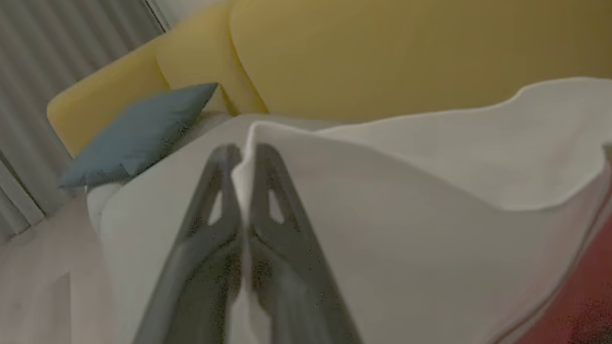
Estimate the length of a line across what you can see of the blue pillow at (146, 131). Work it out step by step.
True span ~ 49.0 cm
Edges: (88, 185), (196, 85)
Apparent span = sqrt((196 - 88)**2 + (185 - 85)**2) = 147 px
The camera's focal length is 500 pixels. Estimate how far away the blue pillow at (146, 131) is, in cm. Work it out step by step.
Depth = focal length * true span / apparent span = 500 * 49.0 / 147 = 166.7 cm
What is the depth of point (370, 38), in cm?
85.6
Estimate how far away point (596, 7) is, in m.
0.49
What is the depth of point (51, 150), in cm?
339.5
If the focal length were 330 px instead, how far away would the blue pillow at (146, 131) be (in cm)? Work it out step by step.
Depth = focal length * true span / apparent span = 330 * 49.0 / 147 = 110.0 cm
